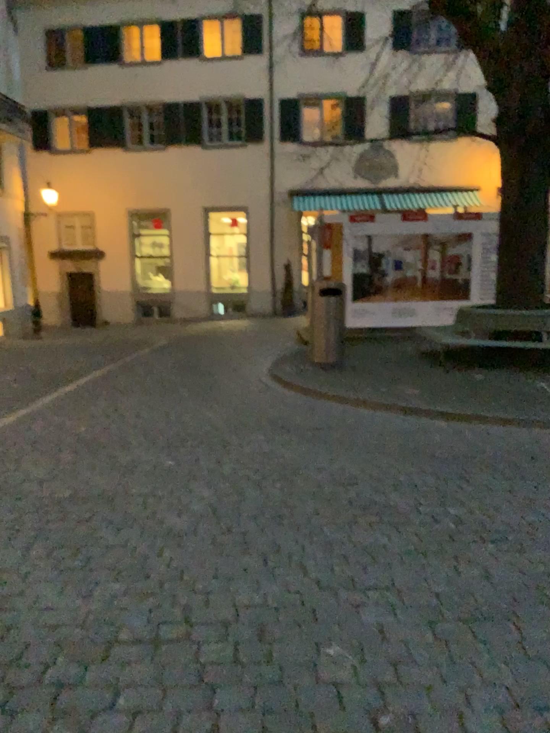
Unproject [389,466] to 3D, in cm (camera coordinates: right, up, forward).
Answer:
(82, -77, 438)

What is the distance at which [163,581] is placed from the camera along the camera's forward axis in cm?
281

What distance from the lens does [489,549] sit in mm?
3084

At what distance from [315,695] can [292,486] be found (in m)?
2.02

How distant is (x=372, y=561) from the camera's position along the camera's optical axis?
9.75 feet

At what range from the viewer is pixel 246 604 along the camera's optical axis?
2.60 metres

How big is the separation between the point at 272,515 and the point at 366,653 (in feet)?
4.45

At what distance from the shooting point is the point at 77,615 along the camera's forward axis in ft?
8.36

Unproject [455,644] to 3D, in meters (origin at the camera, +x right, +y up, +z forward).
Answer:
(0.68, -1.07, 2.31)

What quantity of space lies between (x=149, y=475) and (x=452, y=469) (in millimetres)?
2116

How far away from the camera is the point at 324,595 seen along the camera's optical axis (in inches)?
105

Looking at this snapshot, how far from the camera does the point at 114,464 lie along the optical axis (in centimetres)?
452

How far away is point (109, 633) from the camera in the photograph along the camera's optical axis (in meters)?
2.42

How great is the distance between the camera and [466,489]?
154 inches

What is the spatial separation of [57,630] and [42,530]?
106cm

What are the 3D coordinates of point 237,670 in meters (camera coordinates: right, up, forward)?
(-0.13, -1.10, 2.17)
